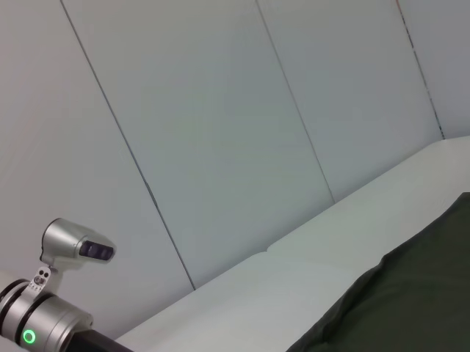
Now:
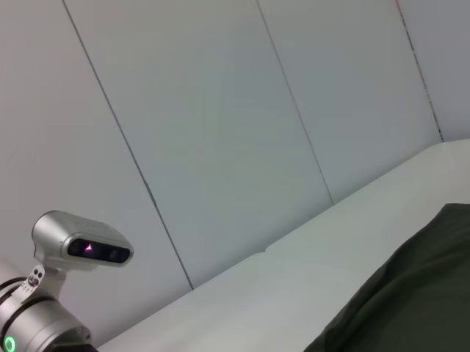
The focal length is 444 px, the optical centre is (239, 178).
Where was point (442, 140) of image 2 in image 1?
[443, 137]
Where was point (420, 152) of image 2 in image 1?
[421, 149]
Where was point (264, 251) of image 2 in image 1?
[265, 250]
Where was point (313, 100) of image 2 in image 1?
[313, 98]
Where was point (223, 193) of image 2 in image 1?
[224, 193]
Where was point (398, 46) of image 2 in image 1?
[398, 44]
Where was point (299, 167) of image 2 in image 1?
[300, 166]
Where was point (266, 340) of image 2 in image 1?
[269, 340]
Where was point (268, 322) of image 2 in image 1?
[270, 321]
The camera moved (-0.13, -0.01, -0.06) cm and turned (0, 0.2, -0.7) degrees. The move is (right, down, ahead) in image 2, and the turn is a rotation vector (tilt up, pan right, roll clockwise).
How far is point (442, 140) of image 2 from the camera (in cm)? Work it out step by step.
Same point in image 1: (443, 137)
Lens distortion: small
Corrected for the turn = (443, 137) rotated by (0, -0.2, 0.7) degrees = (442, 140)
Disparity in x = 442 - 442 = 0 px, too small to triangulate
Depth ~ 119.2 cm
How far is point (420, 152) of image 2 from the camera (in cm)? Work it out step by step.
Same point in image 1: (421, 149)
Lens distortion: small
Corrected for the turn = (421, 149) rotated by (0, -0.2, 0.7) degrees = (420, 151)
Disparity in y = 151 - 152 = -1 px, too small to triangulate
Depth ~ 117.2 cm
